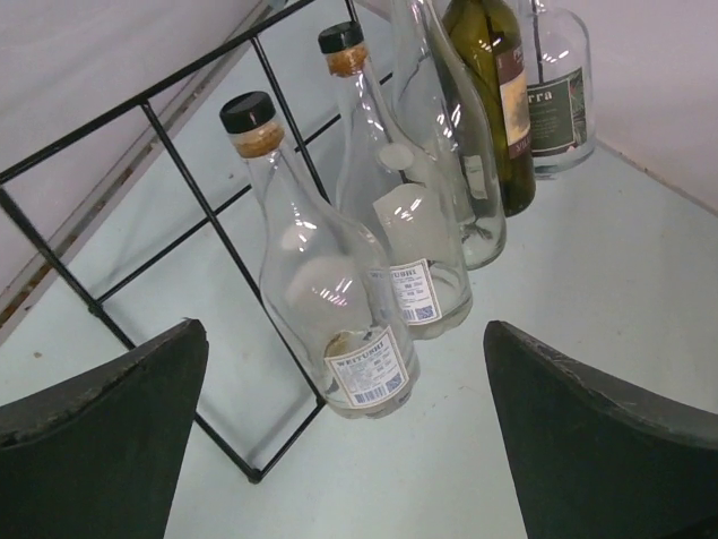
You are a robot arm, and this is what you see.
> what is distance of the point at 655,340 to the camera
56 cm
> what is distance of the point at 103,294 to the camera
40 cm
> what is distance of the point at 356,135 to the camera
34 cm
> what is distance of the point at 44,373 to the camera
37 cm
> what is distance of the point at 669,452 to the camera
6 cm
